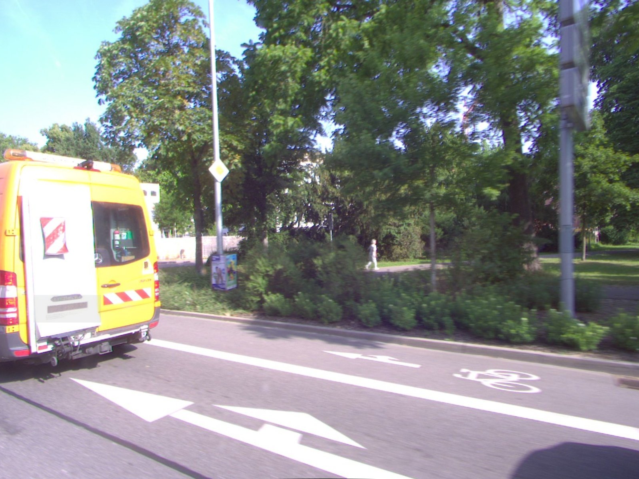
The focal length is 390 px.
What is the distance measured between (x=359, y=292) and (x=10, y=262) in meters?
5.34

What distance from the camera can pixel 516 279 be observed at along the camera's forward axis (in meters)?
8.91

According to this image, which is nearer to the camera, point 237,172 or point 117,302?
point 117,302

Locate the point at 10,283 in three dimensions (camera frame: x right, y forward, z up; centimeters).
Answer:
(-331, 424, -45)

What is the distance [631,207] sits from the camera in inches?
898

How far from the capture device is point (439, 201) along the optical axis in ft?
29.4

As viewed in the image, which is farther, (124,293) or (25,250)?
(124,293)

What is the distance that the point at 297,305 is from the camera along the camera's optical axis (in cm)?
812

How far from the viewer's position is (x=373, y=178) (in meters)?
8.77

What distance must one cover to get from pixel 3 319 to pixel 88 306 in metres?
0.79

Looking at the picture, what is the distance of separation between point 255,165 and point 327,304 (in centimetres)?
1707

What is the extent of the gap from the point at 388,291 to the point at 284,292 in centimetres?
241

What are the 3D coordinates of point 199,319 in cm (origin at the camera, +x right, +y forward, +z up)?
(-262, 854, -167)

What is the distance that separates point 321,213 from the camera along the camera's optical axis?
26511mm

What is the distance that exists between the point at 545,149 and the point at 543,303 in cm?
717

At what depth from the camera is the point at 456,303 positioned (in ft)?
24.6

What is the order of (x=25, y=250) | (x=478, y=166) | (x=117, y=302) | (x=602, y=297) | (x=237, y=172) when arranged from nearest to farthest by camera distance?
(x=25, y=250) → (x=117, y=302) → (x=602, y=297) → (x=478, y=166) → (x=237, y=172)

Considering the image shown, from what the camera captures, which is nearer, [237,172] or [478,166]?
[478,166]

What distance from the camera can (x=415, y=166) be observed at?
27.6 ft

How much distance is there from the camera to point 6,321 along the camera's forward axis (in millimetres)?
4158

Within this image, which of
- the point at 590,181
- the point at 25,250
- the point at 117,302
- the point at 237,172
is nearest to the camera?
the point at 25,250

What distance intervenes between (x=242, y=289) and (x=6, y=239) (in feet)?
22.4

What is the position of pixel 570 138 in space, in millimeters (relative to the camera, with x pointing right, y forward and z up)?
(4155, 6467, 1604)
